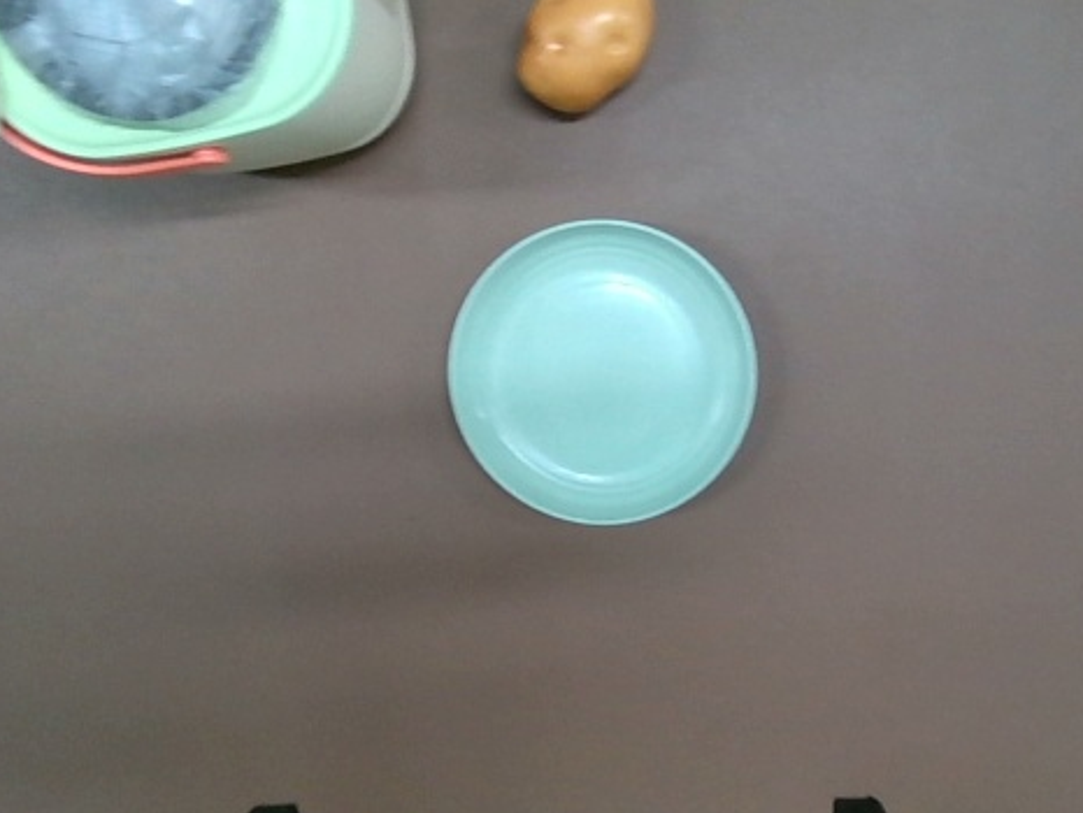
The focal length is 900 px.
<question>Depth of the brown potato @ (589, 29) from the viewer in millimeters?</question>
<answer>approximately 502 mm</answer>
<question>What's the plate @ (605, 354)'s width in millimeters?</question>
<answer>approximately 201 mm</answer>
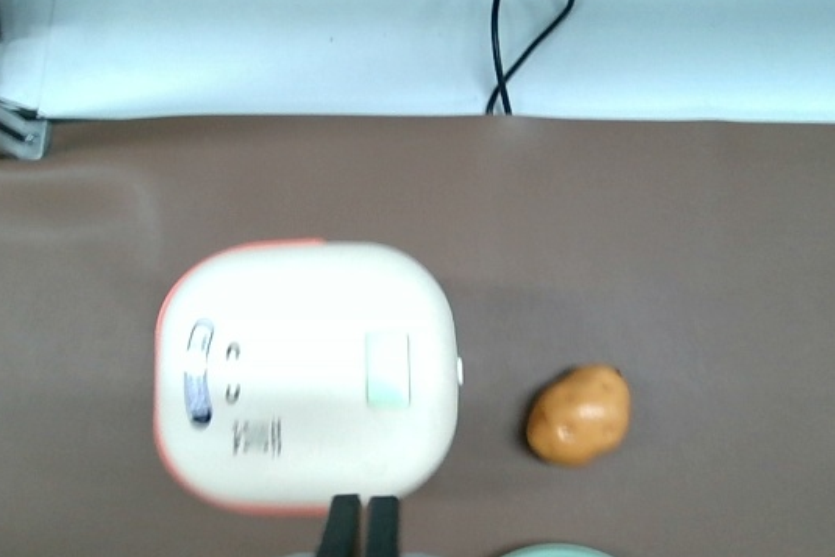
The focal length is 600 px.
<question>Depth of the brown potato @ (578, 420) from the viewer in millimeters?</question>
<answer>approximately 467 mm</answer>
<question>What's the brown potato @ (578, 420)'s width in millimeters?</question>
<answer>approximately 89 mm</answer>
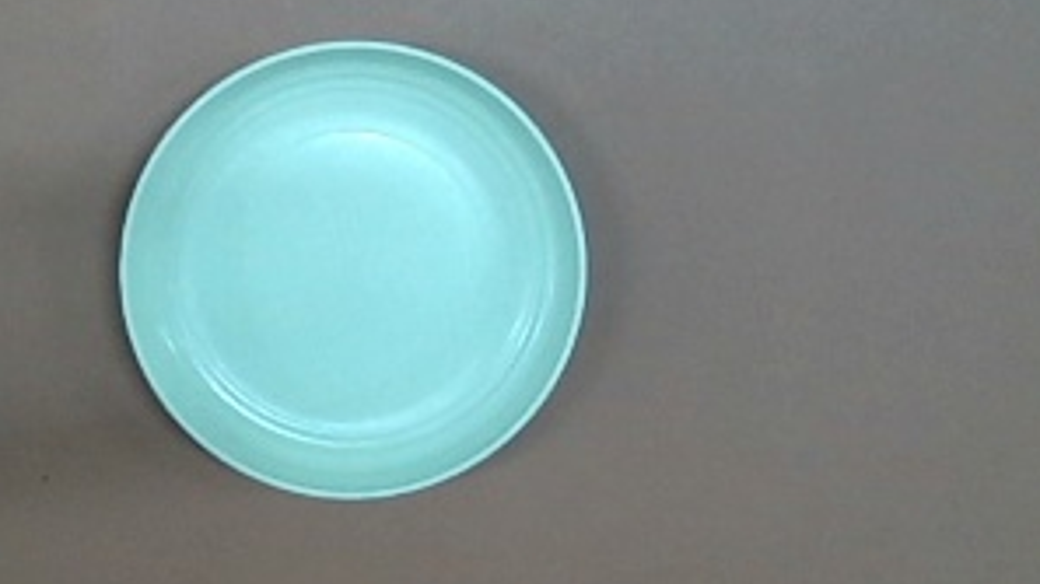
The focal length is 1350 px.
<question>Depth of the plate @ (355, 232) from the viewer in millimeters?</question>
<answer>approximately 589 mm</answer>
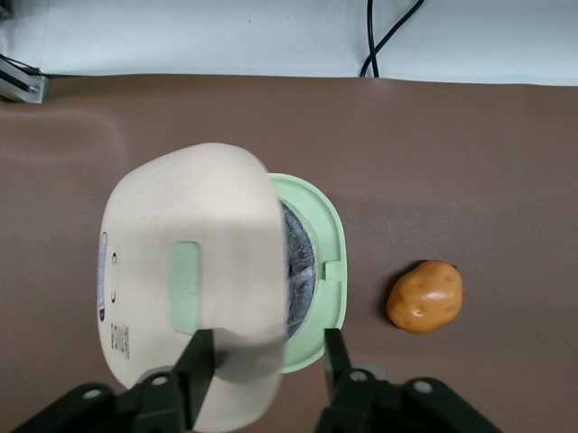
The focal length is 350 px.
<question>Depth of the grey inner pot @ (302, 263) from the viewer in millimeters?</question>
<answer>approximately 267 mm</answer>
